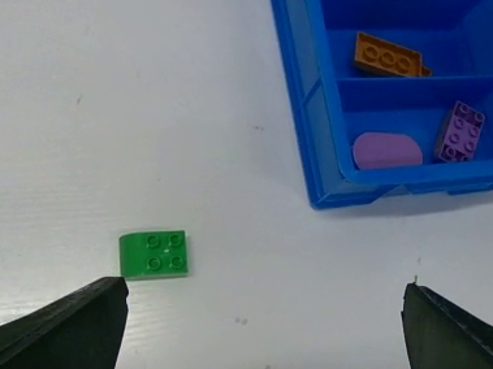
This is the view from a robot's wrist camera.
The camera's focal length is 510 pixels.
- To push the brown lego located at (379, 56) toward the green lego located at (150, 254), which side of the brown lego located at (379, 56) does my hand go on, right or left, from the camera's view?
- right
- If I drag the brown lego located at (379, 56) straight away from the green lego located at (150, 254), which way does it move in the image, left or right?
- right
